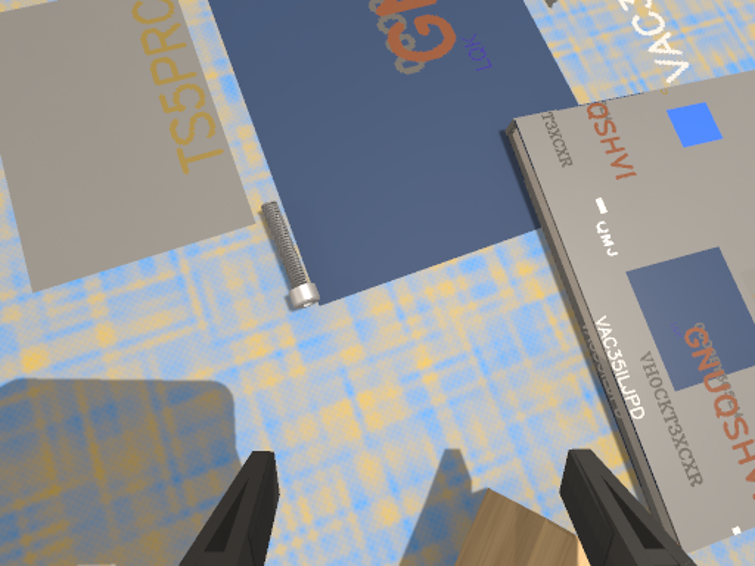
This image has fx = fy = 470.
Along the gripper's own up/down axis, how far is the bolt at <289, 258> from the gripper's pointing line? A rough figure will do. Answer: The gripper's vertical error to the bolt at <289, 258>, expressed in its own frame, is 3 cm up.
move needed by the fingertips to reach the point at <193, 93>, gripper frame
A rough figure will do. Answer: The hand-frame displacement from the fingertips to the point at <193, 93> is 8 cm to the left, 8 cm up and 11 cm forward.
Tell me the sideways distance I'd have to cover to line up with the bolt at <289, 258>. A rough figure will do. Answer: Seen from the wrist camera, the bolt at <289, 258> is offset from the fingertips by 4 cm to the left.
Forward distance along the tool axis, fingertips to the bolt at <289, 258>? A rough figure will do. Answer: Only counting the approach direction, the bolt at <289, 258> is forward of the fingertip plane by 7 cm.
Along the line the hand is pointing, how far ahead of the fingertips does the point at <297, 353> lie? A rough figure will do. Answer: The axial distance from the jaws to the point at <297, 353> is 5 cm.
